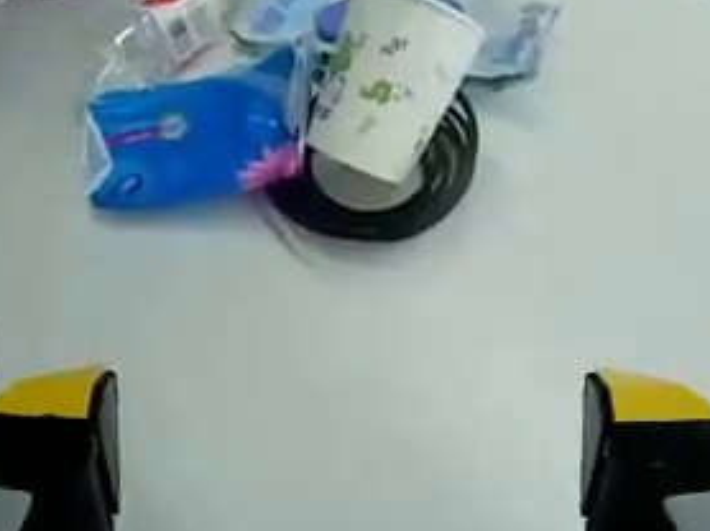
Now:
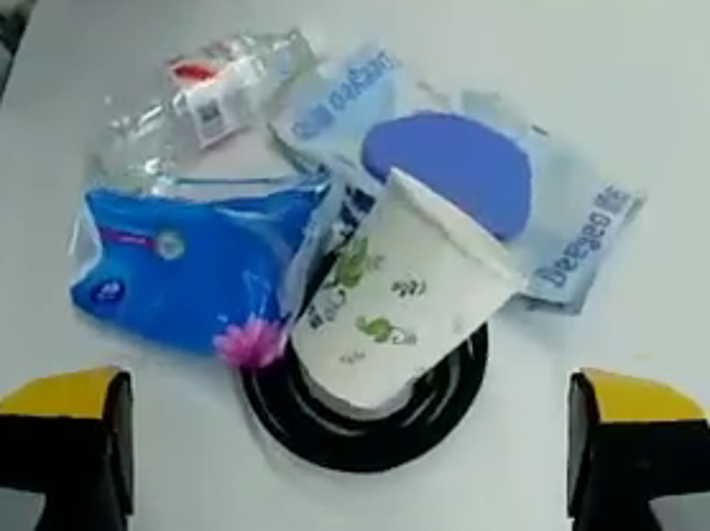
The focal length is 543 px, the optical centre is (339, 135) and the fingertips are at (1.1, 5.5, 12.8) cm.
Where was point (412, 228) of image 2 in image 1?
[382, 3]
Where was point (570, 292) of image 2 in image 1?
[523, 64]
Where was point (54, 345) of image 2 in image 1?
[81, 260]
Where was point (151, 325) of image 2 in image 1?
[175, 192]
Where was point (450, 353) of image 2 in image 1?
[445, 119]
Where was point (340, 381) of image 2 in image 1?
[359, 153]
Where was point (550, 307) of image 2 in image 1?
[511, 81]
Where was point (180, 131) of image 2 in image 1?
[155, 52]
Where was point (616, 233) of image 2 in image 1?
[546, 24]
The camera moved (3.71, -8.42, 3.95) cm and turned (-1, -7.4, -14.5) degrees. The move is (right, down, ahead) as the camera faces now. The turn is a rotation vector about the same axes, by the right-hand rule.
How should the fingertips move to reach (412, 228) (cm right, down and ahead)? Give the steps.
Same point in image 1: (382, 3)
Lens distortion: small
With the camera's turn undone = (382, 3) rotated by (1, 7.4, 14.5) degrees = (487, 14)
Disparity in y = 14 - 228 = -214 px
Pixels from centre = 14 - 135 = -121 px
Depth = (focal length * move down - pixels from centre * move ahead) / disparity = (543 * (-8.42) - (-121) * 3.95) / (-214) = (-4572.06 - (-477.95)) / (-214) = -4094.11 / (-214) = 19.1 cm
Right of the camera = (x - centre x) * depth / focal length = (412 - 339) * 19.1 / 543 = 2.6 cm
Down from the camera = (y - centre y) * depth / focal length = (228 - 135) * 19.1 / 543 = 3.3 cm
From the fingertips = (right, down, depth) - fingertips = (2.6, 3.3, 19.1) - (1.1, 5.5, 12.8) = (1.5, -2.2, 6.3) cm
Would closing now pinch that exact spot? no
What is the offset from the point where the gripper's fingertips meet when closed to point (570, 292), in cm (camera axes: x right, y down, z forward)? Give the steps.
Same point in image 1: (523, 64)
Lens distortion: too large to triangulate
Depth: about 22.7 cm
Right of the camera: about 10.7 cm
Down from the camera: about 7.3 cm
From the fingertips = (right, down, depth) - fingertips = (10.7, 7.3, 22.7) - (1.1, 5.5, 12.8) = (9.6, 1.8, 9.9) cm
Would closing now pinch that exact spot? no
